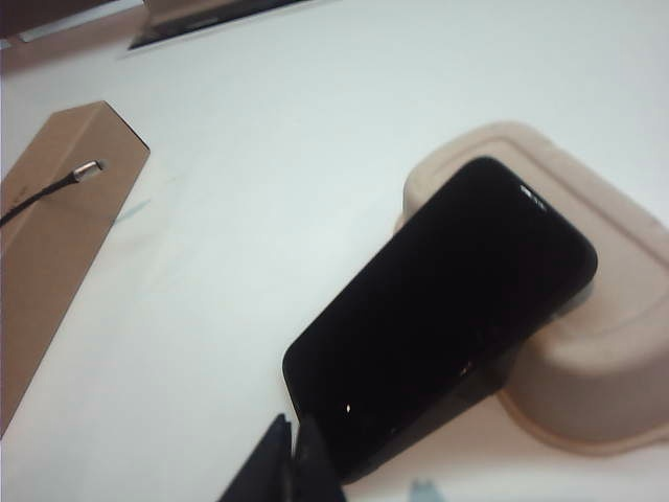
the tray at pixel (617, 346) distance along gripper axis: 2.9 inches.
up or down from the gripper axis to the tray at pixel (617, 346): Down.
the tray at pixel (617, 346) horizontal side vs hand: Right.
